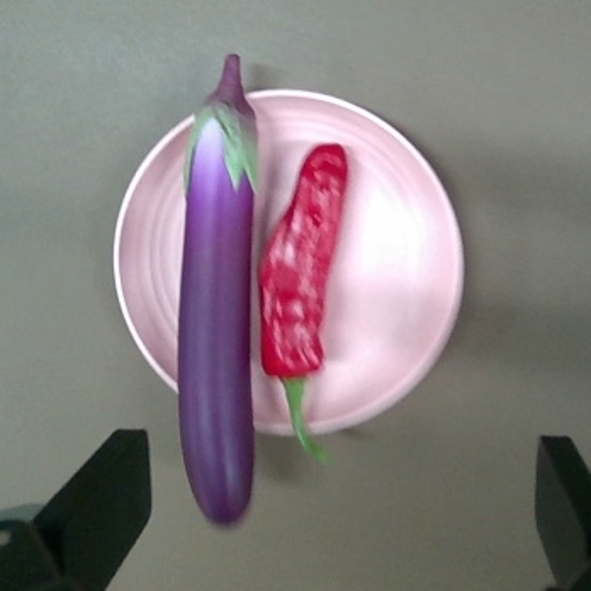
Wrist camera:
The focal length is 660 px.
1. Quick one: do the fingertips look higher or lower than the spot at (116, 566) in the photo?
higher
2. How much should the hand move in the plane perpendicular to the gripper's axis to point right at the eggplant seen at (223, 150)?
left by 7.3 cm, then up by 8.5 cm
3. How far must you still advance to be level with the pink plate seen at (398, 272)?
about 22.9 cm
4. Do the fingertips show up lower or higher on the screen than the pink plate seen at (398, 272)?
lower
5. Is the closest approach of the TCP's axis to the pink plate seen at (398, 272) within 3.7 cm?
yes
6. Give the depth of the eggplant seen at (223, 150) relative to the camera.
about 33.5 cm
